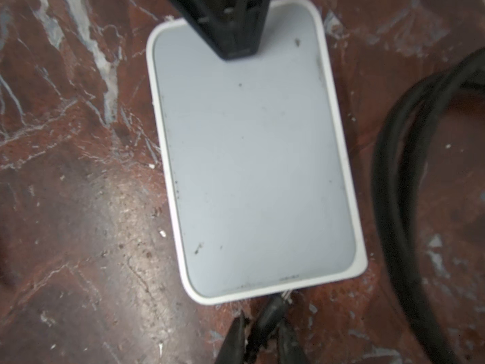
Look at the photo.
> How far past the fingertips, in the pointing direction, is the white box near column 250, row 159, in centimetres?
around 2.3 cm
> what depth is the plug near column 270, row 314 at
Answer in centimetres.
around 9.4 cm
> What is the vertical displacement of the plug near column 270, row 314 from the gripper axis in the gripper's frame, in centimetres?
up 0.5 cm
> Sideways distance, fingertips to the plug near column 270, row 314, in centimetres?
right 0.6 cm
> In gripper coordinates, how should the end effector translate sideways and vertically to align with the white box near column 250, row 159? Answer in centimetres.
left 0.2 cm / up 5.9 cm
